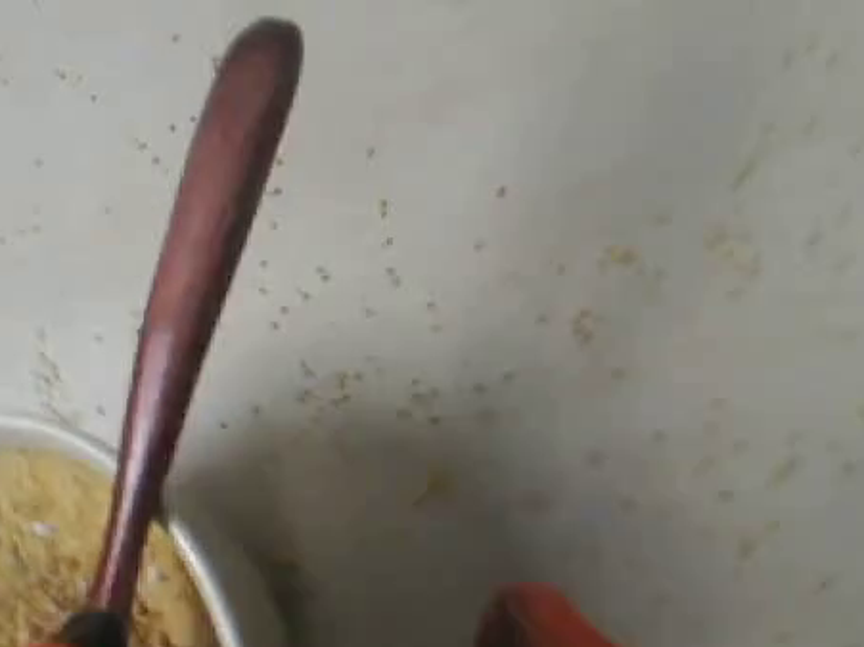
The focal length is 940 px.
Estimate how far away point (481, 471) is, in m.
0.185
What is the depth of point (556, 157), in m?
0.175
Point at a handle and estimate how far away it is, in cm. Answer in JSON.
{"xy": [248, 106], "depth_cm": 13.4}
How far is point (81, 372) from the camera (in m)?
0.236
